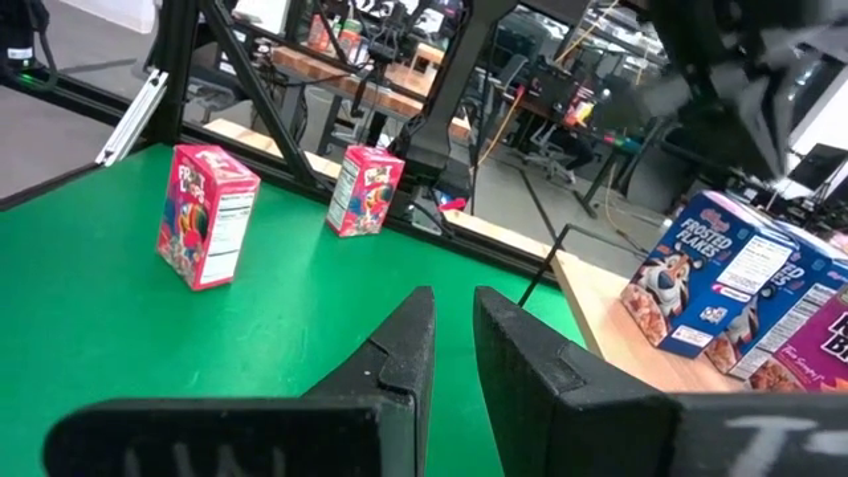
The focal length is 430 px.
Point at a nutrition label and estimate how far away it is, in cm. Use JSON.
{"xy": [758, 263], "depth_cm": 30.5}
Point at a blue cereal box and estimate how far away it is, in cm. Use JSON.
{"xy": [722, 249], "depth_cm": 32.2}
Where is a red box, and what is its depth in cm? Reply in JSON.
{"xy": [213, 186], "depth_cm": 37.2}
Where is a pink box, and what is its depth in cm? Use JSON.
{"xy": [808, 363], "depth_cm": 29.3}
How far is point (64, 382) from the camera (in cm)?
29.7
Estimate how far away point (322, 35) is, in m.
1.690
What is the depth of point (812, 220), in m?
3.201
